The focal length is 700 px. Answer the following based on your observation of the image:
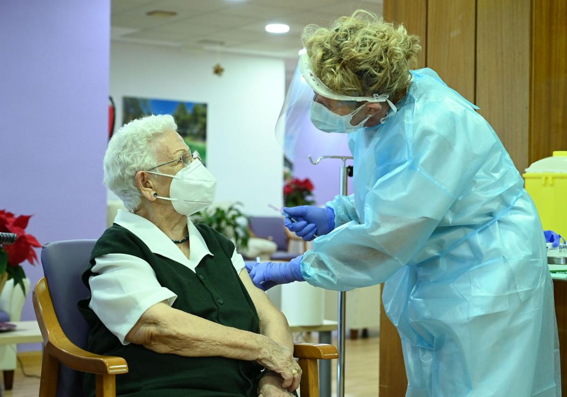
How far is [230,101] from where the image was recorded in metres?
8.88

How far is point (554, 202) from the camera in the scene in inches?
89.4

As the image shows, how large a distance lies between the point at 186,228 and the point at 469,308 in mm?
795

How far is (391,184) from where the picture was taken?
67.7 inches

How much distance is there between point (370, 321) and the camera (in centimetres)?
547

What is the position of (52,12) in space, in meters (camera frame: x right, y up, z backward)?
(-1.47, 1.18, -4.44)

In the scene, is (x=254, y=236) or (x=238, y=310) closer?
(x=238, y=310)

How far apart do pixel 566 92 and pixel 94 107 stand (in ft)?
10.1

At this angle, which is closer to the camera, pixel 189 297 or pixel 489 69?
pixel 189 297

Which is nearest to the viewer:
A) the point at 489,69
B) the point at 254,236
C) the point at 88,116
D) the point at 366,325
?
the point at 489,69

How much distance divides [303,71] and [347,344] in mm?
3811

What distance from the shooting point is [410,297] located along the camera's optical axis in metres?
1.91

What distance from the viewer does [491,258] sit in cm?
174

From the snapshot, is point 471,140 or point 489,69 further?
point 489,69

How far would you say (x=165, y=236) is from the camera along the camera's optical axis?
1.85 meters

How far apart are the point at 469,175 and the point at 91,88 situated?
133 inches

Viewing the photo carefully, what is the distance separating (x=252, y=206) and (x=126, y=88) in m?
2.16

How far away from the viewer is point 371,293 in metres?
5.41

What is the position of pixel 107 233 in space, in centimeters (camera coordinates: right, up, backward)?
(-45, -9, -179)

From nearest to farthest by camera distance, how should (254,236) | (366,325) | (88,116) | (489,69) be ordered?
(489,69)
(88,116)
(366,325)
(254,236)

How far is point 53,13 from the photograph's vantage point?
4.44 m

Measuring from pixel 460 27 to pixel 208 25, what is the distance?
16.2 ft

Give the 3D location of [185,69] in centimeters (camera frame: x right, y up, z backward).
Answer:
(-121, 159, -863)
